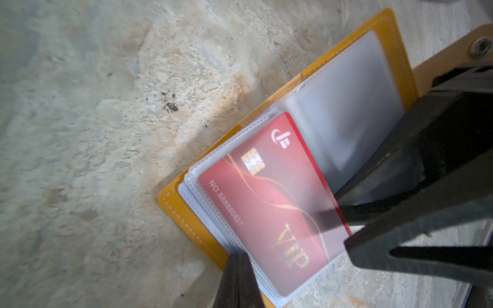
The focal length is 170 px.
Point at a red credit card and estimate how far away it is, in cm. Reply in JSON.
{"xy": [266, 187], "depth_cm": 8.8}
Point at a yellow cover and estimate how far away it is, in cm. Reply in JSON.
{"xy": [382, 23], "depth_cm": 9.5}
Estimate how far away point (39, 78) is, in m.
0.071
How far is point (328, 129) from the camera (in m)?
0.097
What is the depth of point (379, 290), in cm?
15.9
